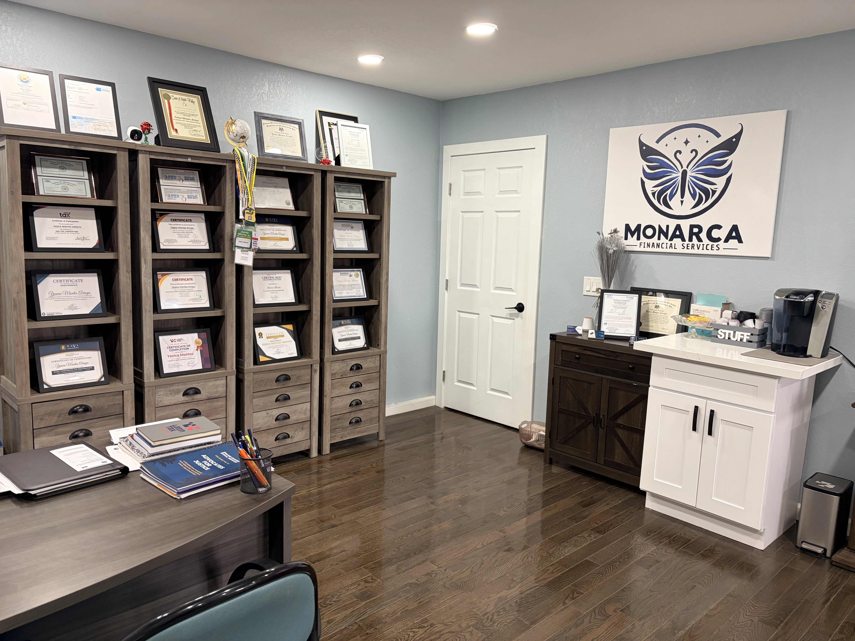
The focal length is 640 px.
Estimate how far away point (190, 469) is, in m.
1.804
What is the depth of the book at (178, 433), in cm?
199.4
